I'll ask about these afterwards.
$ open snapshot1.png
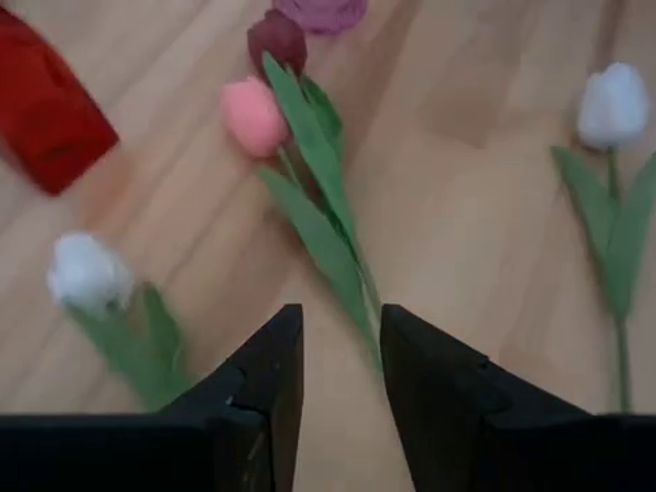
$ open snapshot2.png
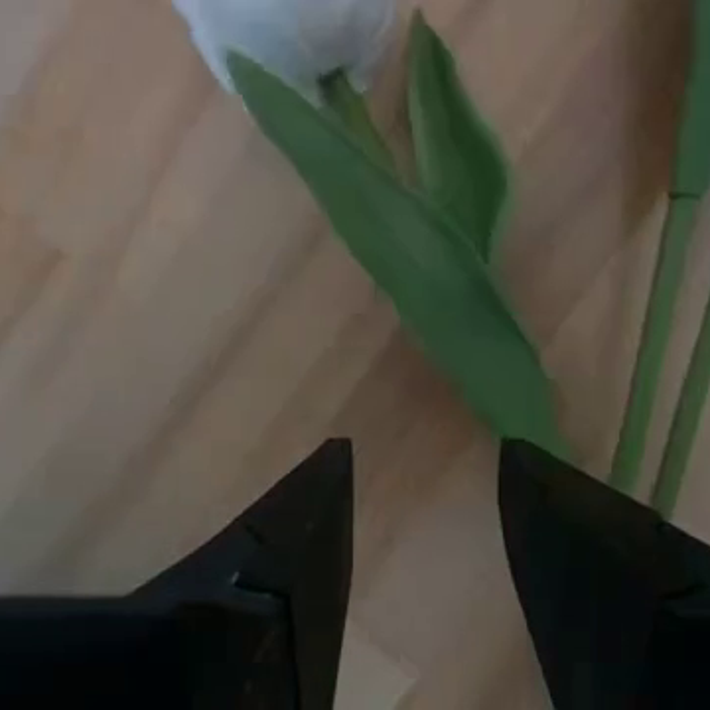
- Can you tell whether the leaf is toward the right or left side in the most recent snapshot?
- right
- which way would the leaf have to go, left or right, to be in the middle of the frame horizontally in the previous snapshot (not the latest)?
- left
